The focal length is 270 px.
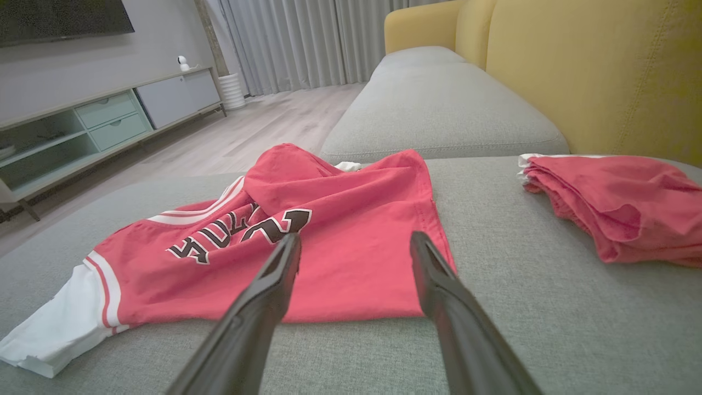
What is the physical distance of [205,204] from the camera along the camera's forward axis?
0.343 meters

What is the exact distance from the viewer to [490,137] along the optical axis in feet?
1.789

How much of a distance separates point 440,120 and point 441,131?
4.6 cm

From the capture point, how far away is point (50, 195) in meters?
1.703

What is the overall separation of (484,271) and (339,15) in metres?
3.733

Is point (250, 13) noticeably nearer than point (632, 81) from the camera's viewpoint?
No

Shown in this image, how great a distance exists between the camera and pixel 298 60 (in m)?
3.440

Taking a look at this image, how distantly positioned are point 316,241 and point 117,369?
0.624 ft

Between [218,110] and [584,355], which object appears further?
[218,110]

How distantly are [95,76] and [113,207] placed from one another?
2.320 metres

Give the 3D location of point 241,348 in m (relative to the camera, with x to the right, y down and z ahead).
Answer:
(-0.026, 0.031, 0.063)

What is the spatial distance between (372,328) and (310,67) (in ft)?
12.752

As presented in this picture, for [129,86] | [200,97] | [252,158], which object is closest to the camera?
[252,158]

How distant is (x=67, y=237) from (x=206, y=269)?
0.337 meters

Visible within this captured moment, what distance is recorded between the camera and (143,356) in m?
0.210

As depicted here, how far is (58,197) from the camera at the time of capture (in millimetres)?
1659

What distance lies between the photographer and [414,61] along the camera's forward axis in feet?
5.031

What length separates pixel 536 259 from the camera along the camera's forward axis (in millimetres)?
222

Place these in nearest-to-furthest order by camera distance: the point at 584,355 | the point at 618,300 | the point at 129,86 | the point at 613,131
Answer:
the point at 584,355 < the point at 618,300 < the point at 613,131 < the point at 129,86

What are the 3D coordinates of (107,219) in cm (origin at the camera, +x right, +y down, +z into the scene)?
(-39.0, 0.0, 42.0)

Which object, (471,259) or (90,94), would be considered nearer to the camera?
(471,259)

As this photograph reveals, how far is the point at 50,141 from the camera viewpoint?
149.0 cm

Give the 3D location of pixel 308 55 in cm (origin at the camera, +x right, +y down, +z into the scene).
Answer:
(-54.4, -207.2, 337.8)
